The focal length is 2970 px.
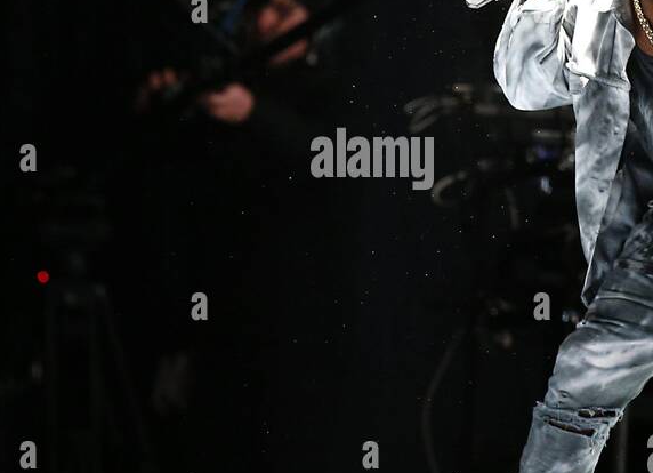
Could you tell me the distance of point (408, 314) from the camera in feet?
26.1

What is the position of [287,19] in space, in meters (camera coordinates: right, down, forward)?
(-0.11, -0.60, 8.24)

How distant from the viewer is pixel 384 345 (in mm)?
8001

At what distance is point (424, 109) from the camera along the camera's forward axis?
7807 mm

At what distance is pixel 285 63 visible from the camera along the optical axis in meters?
8.12

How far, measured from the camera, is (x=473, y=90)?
7742mm

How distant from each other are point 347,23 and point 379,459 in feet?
3.89

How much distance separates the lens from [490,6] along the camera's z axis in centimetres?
759

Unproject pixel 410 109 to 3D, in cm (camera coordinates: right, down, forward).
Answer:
(22, -34, 784)

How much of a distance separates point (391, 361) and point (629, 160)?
140 centimetres

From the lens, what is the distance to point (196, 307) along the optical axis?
27.1ft

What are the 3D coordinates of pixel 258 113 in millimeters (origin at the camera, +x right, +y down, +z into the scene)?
(-186, -336, 8142)

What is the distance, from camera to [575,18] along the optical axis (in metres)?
6.76

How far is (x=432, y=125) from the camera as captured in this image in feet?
25.6

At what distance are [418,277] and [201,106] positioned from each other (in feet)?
2.81
